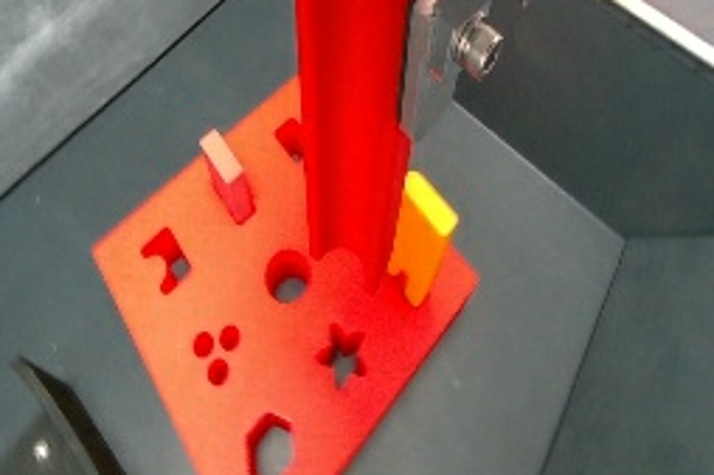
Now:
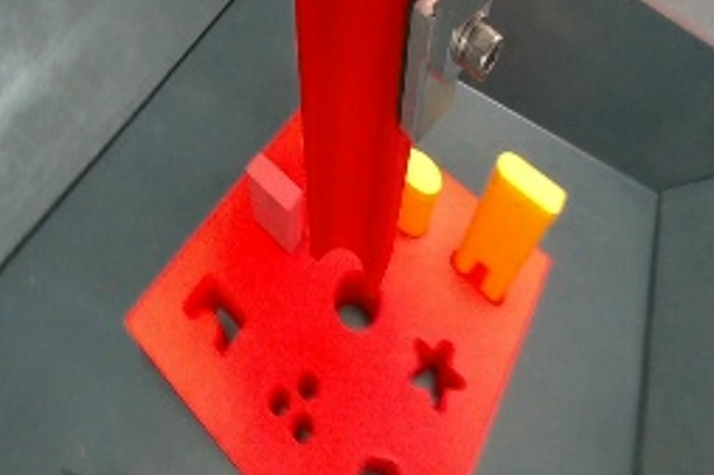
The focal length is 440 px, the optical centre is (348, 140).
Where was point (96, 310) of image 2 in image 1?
[83, 236]
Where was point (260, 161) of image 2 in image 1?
[213, 136]
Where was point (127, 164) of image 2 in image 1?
[128, 117]
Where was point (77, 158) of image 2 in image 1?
[86, 104]
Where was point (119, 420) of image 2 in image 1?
[85, 330]
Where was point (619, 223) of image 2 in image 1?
[577, 262]
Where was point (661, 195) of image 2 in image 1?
[628, 243]
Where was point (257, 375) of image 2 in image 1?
[189, 319]
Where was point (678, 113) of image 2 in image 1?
[648, 164]
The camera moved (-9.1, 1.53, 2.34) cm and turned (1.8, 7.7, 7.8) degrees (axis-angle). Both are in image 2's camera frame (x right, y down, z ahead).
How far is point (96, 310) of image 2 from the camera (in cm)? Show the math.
In image 1: (83, 236)
Lens distortion: small, but non-square pixels can throw off triangulation
Depth ≈ 35.4 cm
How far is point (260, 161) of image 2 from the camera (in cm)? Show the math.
In image 1: (213, 136)
Lens distortion: small
Without the rotation = (213, 136) rotated by (-1.8, -7.7, -7.8) degrees = (147, 173)
Parallax in x = 147 − 260 = -113 px
Pixels from centre = 147 − 348 = -201 px
Depth = (focal length × move right − pixels from centre × move ahead) ÷ parallax = (440 × (-9.1) − (-201) × 2.34) ÷ (-113) = (-4004 − (-470.34)) ÷ (-113) = -3533.66 ÷ (-113) = 31.3 cm
